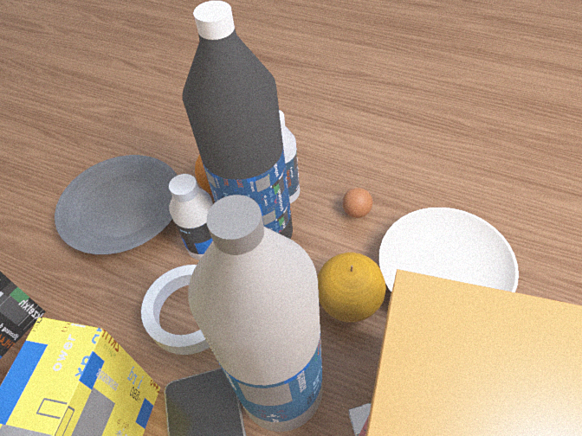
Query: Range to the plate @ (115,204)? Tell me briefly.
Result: Roughly 0.675 m from the viewpoint.
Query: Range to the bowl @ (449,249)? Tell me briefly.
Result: Roughly 0.595 m from the viewpoint.
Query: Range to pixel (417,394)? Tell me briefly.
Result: Roughly 0.359 m from the viewpoint.
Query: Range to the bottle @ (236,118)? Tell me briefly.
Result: Roughly 0.423 m from the viewpoint.
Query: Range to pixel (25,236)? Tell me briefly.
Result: Roughly 0.658 m from the viewpoint.
